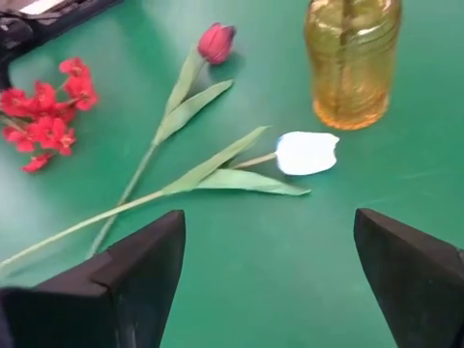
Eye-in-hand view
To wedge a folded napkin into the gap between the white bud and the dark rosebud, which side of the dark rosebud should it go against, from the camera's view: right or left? right
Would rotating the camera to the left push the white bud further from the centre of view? yes
